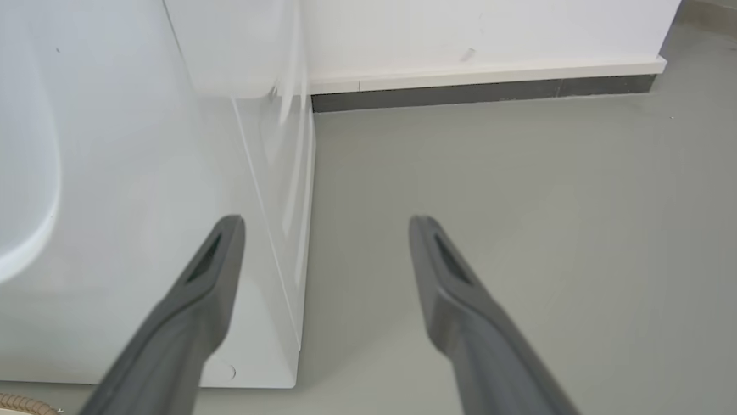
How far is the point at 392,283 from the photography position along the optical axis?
59.6 centimetres

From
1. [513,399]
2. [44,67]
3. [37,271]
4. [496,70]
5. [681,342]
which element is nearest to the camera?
[513,399]

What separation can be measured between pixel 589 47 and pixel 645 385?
0.598 m

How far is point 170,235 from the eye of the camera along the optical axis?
0.261 meters

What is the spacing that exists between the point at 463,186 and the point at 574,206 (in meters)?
0.169

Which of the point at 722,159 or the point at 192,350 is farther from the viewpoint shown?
the point at 722,159

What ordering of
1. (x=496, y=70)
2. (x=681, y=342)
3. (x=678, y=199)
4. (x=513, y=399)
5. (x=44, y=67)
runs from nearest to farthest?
1. (x=513, y=399)
2. (x=44, y=67)
3. (x=681, y=342)
4. (x=678, y=199)
5. (x=496, y=70)

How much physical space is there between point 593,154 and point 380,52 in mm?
422

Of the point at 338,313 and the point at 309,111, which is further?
the point at 309,111

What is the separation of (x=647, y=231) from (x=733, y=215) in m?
0.140

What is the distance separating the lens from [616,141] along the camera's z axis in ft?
2.620

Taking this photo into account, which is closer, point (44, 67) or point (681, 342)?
point (44, 67)

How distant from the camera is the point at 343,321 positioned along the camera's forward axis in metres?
0.555

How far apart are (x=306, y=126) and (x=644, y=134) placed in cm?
61.4

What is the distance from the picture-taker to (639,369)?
20.16 inches

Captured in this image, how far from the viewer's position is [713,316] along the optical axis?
0.559 metres

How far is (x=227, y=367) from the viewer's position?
1.360 ft

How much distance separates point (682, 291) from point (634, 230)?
0.350 ft

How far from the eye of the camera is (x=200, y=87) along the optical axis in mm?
202

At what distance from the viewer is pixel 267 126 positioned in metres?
0.359

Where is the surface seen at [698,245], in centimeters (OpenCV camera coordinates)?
(46.2, 5.4, 63.5)

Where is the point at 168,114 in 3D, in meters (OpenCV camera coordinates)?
(-0.099, -0.046, 0.197)

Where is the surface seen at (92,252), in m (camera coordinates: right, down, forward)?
(-0.192, 0.031, 0.270)
